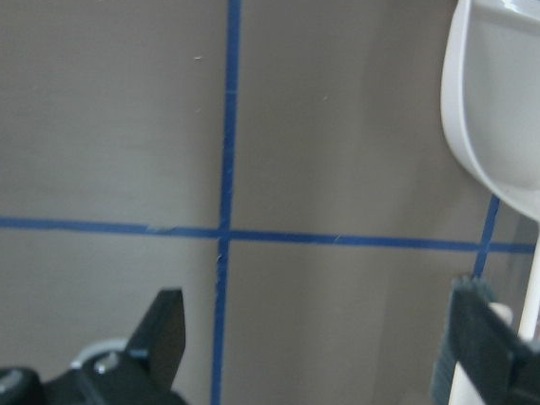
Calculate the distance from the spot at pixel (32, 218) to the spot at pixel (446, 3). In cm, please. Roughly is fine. My estimate is 37 cm.
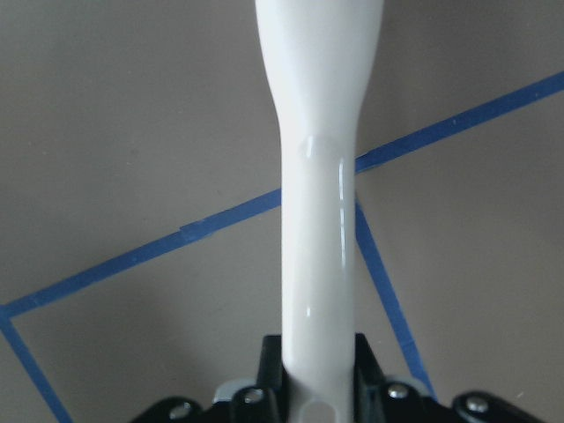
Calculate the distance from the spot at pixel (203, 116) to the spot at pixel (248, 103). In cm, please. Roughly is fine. My estimate is 3 cm.
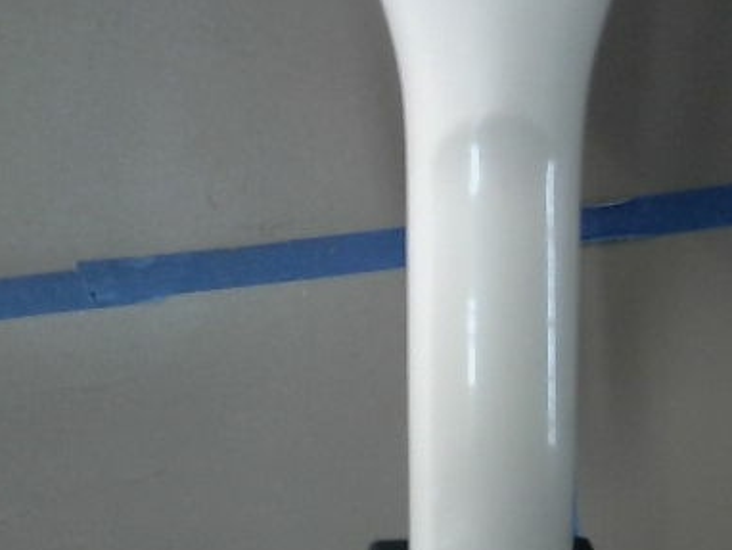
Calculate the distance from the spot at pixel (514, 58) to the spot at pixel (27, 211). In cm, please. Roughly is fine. My estimate is 12 cm.
